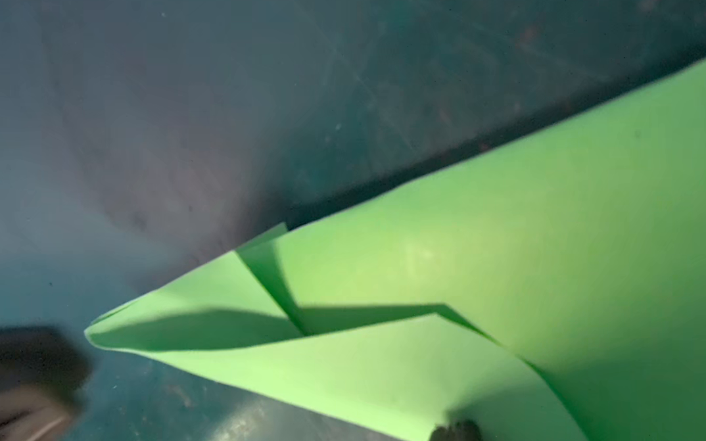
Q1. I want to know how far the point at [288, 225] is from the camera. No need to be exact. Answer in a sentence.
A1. The range from the camera to the point at [288, 225] is 112mm.

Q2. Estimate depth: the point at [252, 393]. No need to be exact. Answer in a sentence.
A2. Judging by eye, the point at [252, 393] is 144mm from the camera.

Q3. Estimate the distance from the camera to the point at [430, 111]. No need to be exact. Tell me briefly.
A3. Measured from the camera, the point at [430, 111] is 79mm away.

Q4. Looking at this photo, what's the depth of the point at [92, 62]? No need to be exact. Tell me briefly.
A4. Measured from the camera, the point at [92, 62] is 147mm away.

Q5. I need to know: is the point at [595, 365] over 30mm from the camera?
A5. Yes.

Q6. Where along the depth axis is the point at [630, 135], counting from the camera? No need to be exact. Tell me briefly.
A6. The point at [630, 135] is at a depth of 56mm.

